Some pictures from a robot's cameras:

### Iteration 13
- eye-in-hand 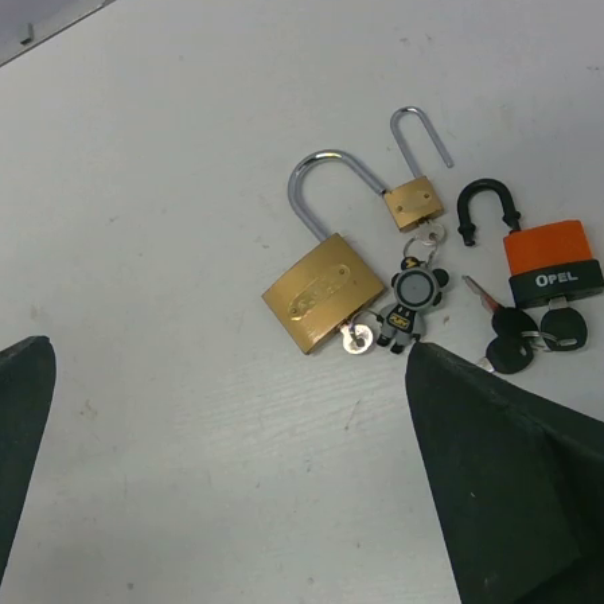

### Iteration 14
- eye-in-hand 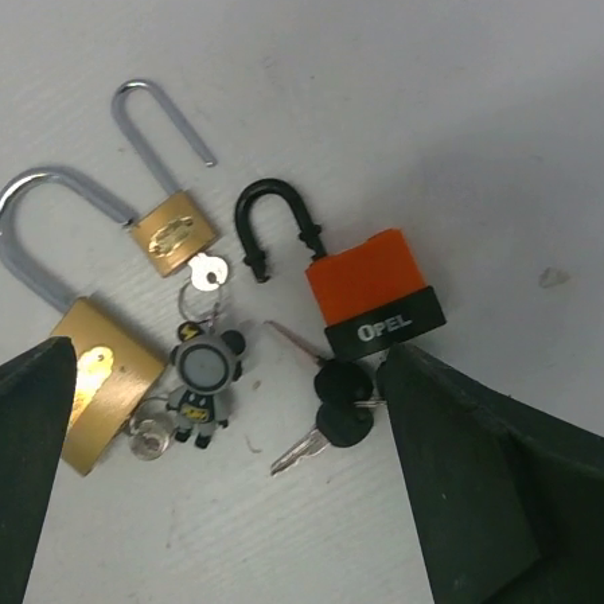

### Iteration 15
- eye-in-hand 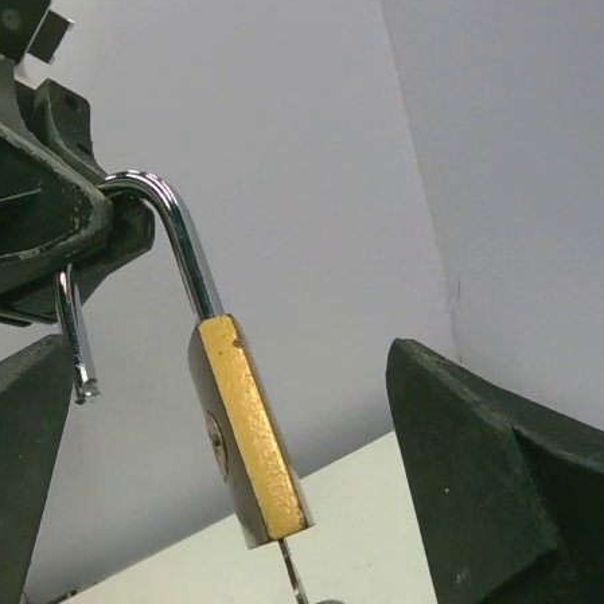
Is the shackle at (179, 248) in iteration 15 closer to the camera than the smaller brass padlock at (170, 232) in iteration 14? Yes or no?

yes

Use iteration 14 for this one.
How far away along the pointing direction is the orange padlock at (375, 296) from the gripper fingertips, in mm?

around 60 mm

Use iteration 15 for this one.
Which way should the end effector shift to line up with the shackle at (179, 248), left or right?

left

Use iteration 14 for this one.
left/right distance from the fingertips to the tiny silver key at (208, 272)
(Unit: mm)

11 mm left

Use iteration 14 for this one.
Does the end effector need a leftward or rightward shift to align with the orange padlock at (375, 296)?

right

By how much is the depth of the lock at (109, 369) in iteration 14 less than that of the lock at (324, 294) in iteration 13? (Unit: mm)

120 mm

